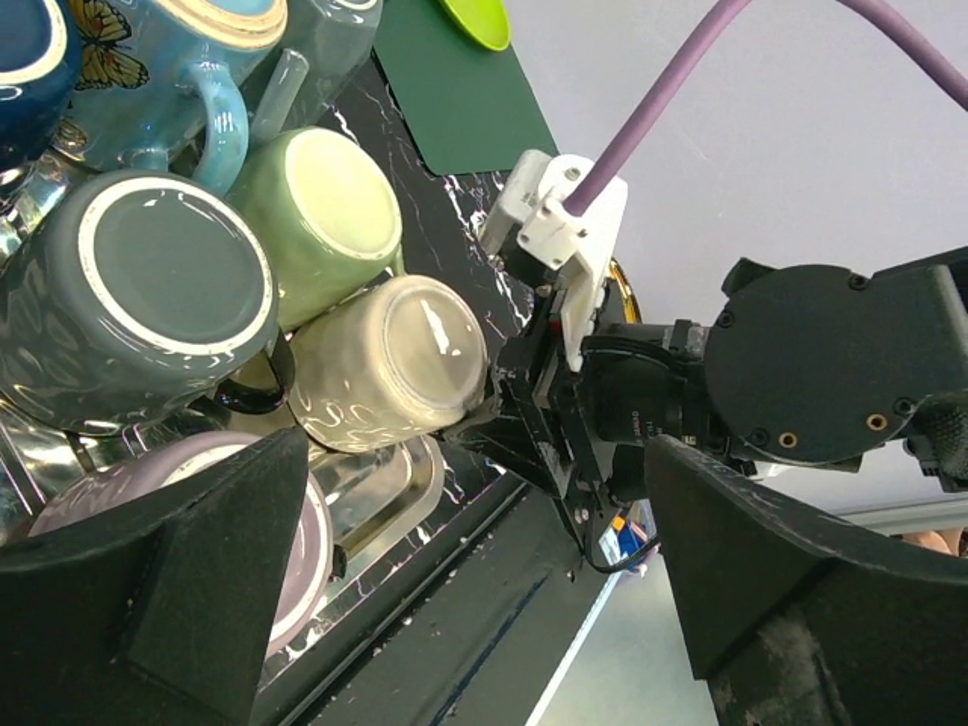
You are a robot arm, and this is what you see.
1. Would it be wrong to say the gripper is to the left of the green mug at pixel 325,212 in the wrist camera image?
yes
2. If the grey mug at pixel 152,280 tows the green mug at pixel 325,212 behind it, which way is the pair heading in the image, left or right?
left
